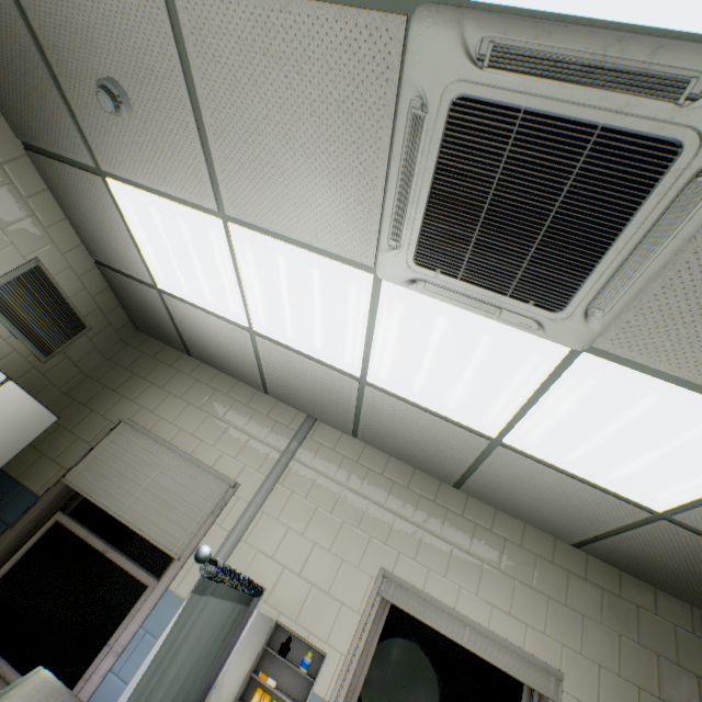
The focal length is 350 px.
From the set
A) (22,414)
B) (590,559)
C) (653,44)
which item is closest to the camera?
(653,44)

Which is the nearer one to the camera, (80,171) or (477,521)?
(80,171)

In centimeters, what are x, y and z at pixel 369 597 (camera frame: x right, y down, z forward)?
(13, 182, 259)

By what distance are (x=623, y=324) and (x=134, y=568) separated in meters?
3.56

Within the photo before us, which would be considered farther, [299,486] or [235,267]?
[299,486]

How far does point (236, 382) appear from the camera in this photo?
146 inches

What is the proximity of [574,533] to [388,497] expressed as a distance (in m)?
1.45

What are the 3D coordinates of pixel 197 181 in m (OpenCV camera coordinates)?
(-0.85, -0.94, 1.96)

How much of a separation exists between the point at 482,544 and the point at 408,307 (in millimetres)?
2200

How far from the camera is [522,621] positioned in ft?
8.42

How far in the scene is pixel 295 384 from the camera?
10.3ft

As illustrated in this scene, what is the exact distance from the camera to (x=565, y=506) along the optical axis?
2516 millimetres

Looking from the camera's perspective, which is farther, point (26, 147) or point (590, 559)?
point (590, 559)

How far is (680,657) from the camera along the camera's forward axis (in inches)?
97.9

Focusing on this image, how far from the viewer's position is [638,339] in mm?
1433

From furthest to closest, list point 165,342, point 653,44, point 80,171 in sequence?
1. point 165,342
2. point 80,171
3. point 653,44

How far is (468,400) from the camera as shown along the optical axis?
7.20ft

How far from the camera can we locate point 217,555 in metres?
2.67

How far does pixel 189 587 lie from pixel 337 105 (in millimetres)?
3161

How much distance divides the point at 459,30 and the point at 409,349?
1.44m

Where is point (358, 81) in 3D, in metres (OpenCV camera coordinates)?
(0.03, -0.96, 1.25)

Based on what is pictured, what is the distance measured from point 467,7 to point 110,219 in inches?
107

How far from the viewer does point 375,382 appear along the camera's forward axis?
2.53 metres
